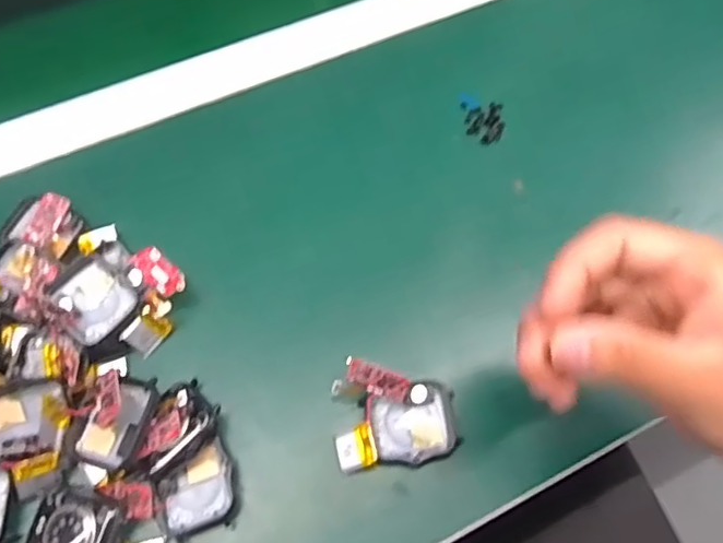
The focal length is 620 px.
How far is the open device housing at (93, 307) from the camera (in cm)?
32.4
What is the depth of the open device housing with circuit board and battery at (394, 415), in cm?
30.9
